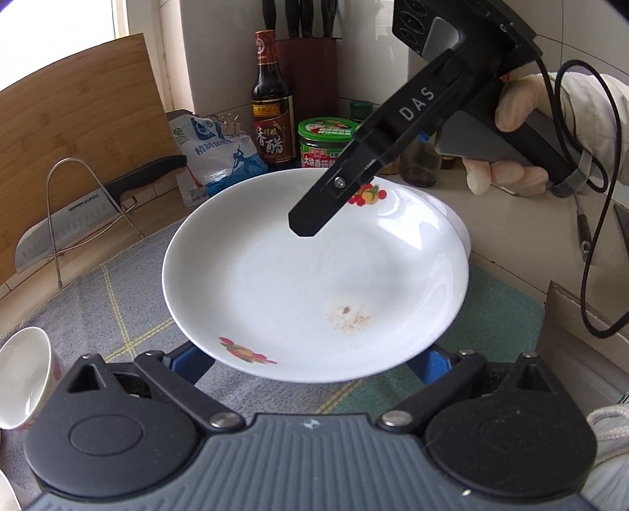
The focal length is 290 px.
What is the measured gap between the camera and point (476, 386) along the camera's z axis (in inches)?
3.19

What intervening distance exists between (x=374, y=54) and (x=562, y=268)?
1.418ft

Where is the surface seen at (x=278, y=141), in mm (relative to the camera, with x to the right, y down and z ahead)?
(-54, -194, 433)

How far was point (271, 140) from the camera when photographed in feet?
1.421

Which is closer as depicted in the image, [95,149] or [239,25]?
[95,149]

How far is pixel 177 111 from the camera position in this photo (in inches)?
14.22

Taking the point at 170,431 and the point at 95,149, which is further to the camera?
the point at 95,149

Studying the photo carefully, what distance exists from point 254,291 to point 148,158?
1.028 ft

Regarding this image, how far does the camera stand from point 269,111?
40.0 cm

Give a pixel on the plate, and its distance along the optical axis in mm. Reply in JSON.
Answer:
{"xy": [314, 275], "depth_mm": 175}

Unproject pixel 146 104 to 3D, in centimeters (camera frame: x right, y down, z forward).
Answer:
(-23.7, -22.7, 32.2)

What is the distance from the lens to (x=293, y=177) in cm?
20.6

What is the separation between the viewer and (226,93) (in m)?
0.436

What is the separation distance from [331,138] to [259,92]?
13.7cm

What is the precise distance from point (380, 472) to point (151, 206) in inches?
18.89

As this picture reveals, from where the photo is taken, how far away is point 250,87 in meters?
0.459

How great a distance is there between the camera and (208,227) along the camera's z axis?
0.173 m
